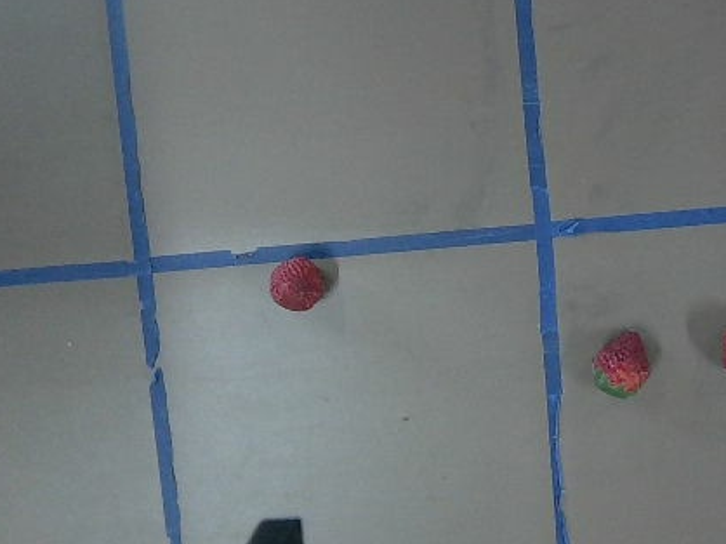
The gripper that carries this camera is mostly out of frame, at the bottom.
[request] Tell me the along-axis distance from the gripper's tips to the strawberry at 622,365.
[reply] 30.3 cm
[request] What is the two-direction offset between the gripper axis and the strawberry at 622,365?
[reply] 6.5 cm right, 4.5 cm down
